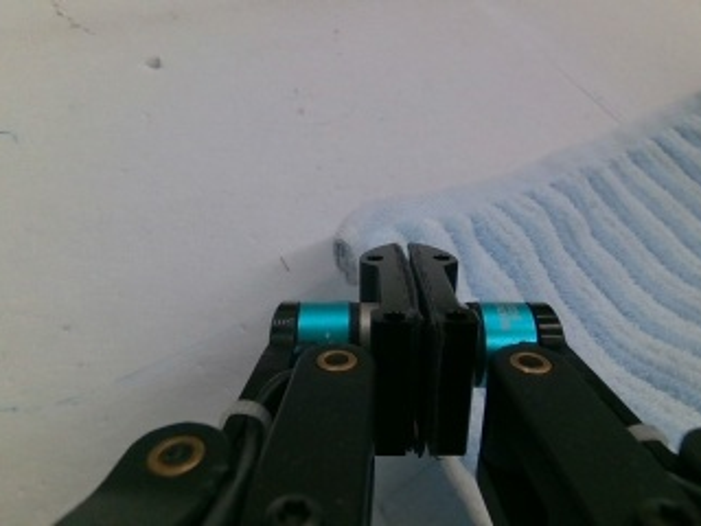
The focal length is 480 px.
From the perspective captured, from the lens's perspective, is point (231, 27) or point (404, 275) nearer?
point (404, 275)

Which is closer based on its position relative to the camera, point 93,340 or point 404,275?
point 404,275

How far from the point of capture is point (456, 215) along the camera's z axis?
6.66 inches

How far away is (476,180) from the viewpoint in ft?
0.60

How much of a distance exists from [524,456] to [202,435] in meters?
0.04

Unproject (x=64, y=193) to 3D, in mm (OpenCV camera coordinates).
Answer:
(-85, -21, 141)

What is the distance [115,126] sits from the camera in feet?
0.53

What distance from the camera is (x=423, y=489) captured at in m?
0.12

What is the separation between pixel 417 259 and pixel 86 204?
0.330 ft

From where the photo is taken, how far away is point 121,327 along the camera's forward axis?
4.82 inches

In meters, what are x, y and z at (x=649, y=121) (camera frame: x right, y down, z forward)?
(0.152, -0.072, 0.237)

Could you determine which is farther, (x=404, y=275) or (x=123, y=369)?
(x=123, y=369)

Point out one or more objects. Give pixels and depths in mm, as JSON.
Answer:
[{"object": "towel", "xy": [658, 250], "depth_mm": 180}]

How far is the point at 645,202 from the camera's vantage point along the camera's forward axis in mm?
196

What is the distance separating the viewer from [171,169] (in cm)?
15.5

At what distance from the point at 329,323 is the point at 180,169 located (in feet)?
0.32

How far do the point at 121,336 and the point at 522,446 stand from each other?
0.10m

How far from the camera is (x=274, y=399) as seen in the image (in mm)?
73
